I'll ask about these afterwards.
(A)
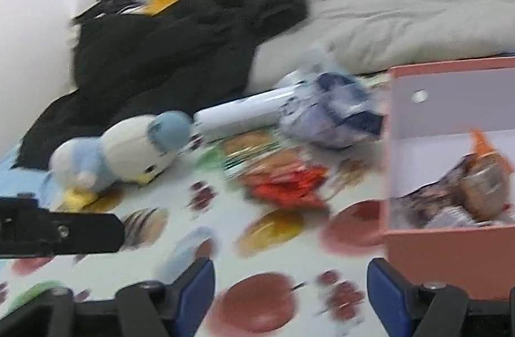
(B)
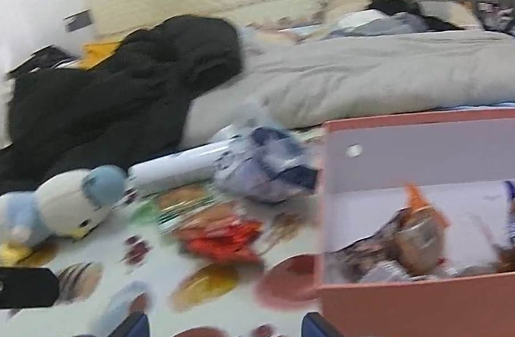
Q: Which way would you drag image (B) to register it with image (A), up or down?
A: Up
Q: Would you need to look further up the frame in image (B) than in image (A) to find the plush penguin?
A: No
